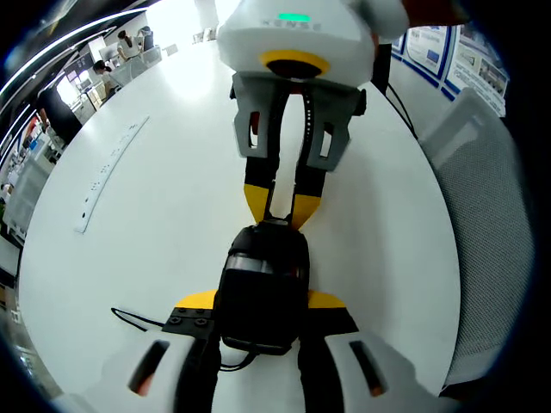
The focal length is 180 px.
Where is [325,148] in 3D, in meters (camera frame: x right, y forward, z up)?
(0.079, 0.229, 0.082)

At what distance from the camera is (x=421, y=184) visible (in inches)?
7.71

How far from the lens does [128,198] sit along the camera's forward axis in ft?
0.677

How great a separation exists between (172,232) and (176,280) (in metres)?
0.053

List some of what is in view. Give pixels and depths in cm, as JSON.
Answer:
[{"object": "tape", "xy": [263, 261], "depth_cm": 8.3}]

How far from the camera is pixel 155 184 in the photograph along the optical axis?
21.4cm

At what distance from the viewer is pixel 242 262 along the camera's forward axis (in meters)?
0.083

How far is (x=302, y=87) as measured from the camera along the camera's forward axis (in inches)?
4.19

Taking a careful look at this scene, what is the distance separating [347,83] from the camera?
7.2cm

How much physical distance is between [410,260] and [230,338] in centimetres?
19.1

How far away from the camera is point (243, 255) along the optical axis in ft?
0.285

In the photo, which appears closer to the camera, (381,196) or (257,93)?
(257,93)

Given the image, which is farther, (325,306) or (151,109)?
(151,109)

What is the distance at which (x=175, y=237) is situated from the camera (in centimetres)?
17.6

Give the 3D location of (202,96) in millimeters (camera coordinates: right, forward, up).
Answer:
(-145, 336, 253)

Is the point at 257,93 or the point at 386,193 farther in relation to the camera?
the point at 386,193

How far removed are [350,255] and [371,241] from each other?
0.030 m

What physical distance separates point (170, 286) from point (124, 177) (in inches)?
8.06
